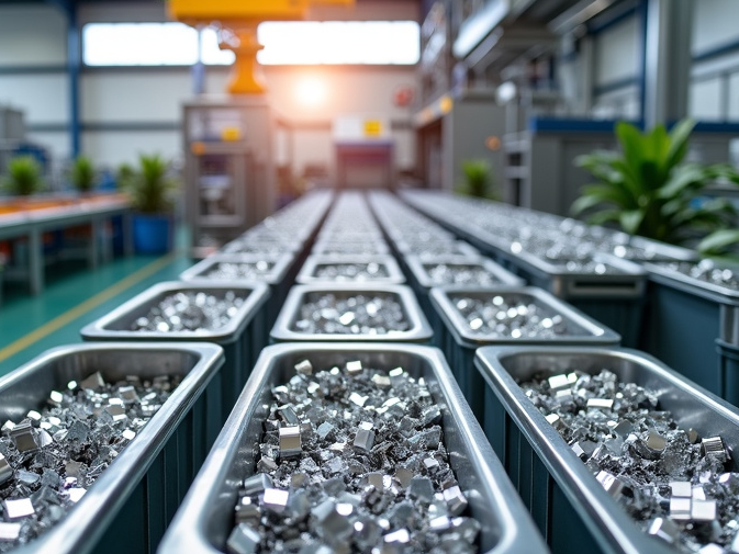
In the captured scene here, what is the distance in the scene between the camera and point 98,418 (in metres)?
1.19

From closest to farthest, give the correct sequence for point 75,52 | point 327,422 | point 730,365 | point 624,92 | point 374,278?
point 327,422, point 730,365, point 374,278, point 624,92, point 75,52

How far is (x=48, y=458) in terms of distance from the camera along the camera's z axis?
1.06 meters

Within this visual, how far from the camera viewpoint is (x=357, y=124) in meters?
9.64

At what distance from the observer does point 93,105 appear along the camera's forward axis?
675 inches

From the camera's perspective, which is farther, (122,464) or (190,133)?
(190,133)

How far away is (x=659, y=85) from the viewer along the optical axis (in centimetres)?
472

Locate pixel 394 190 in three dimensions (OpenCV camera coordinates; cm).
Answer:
(35, -123, 1022)

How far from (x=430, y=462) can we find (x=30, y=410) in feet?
2.32

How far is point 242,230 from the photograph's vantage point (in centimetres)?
680

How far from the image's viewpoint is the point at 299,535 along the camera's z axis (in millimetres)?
865

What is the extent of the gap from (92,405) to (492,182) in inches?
255

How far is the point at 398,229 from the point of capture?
12.6 feet

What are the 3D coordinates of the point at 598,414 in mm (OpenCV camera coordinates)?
(393, 236, 1252)

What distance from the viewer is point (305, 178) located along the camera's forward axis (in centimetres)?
1400

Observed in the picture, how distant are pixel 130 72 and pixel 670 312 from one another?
17073 millimetres

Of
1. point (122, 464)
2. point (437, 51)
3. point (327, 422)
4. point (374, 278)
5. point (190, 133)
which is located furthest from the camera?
point (437, 51)

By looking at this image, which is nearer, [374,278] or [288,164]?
[374,278]

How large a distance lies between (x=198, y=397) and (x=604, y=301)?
141 cm

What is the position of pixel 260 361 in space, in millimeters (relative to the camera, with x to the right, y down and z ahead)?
(-204, 158, 1342)

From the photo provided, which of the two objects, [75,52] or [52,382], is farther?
[75,52]

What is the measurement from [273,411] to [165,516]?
0.25m

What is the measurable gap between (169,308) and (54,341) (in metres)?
2.77
